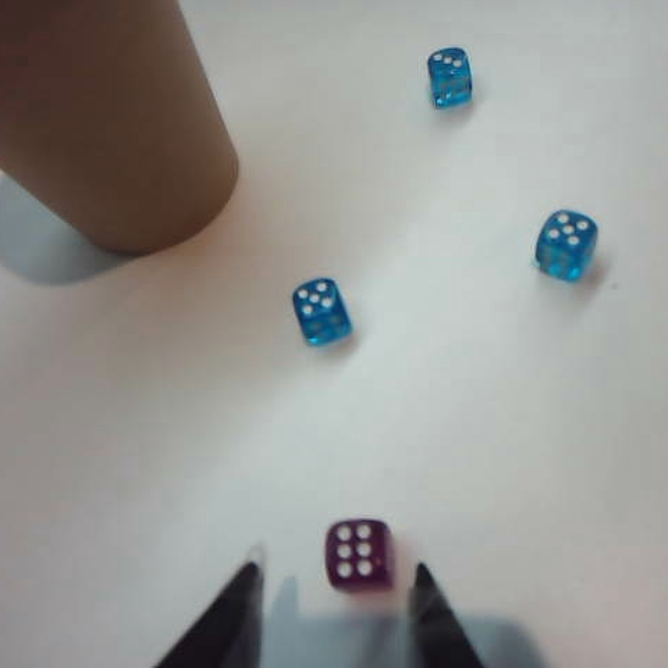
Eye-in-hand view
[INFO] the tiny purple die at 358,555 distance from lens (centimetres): 12.1
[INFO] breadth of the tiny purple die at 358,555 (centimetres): 1.3
